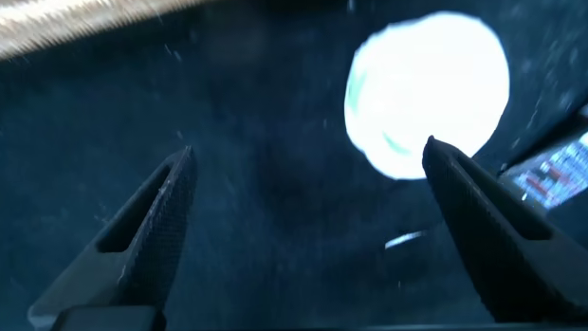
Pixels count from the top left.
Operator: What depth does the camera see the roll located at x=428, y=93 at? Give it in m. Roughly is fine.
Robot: 0.19
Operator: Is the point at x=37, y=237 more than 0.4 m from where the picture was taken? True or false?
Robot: false
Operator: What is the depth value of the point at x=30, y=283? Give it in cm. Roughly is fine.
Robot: 22
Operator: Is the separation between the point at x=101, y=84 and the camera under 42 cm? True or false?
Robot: true
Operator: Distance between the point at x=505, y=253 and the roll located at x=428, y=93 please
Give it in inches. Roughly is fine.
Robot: 5
